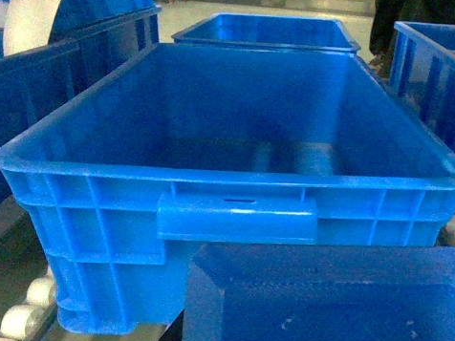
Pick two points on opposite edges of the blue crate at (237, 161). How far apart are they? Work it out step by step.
Real span ≈ 33.2 cm
Edge pixels: (33, 222), (404, 112)
Span in the image = √((404 - 33)² + (222 - 112)²) = 387 px
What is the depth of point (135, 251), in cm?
27.7
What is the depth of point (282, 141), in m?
0.669
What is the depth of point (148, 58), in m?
0.533
